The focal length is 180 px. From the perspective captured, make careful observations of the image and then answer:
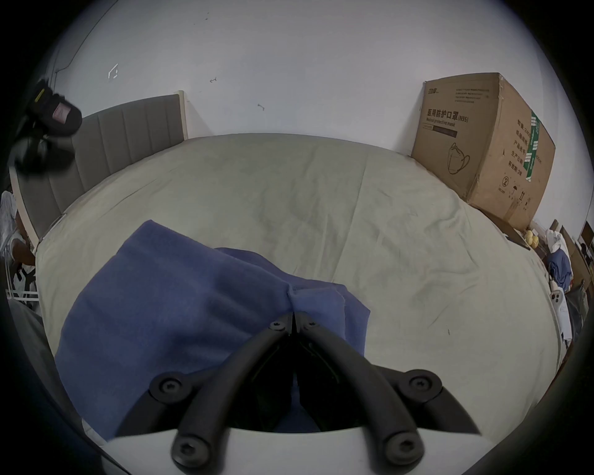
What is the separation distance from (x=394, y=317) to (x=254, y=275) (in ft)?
0.425

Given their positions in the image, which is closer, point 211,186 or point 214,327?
point 214,327

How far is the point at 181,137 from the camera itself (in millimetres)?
923

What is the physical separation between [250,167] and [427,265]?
40.5 centimetres

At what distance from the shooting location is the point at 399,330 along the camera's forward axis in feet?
0.402

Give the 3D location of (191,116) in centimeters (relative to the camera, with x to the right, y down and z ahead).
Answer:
(-74.2, -85.5, 88.9)

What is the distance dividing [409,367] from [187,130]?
1513 millimetres

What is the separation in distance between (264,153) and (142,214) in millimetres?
388

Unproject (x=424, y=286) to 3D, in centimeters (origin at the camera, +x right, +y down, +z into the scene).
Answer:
(14.2, 5.4, 15.7)

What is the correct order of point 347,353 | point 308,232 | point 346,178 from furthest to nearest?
point 346,178, point 308,232, point 347,353

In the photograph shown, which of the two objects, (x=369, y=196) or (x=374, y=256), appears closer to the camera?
(x=374, y=256)

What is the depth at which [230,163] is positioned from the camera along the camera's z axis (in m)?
0.416

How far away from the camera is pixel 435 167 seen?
59.0 cm

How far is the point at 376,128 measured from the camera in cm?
80.9

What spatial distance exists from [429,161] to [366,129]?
393mm

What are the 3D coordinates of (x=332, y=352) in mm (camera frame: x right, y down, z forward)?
(15, 48, 63)

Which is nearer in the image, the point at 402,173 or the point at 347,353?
the point at 347,353

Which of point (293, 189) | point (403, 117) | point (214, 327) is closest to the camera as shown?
point (214, 327)

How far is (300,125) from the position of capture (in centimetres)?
88.2

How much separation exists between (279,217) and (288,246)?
56mm

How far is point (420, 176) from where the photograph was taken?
49.7 cm

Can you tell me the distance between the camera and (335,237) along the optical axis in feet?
0.694

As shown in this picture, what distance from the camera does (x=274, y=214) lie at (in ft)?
0.791
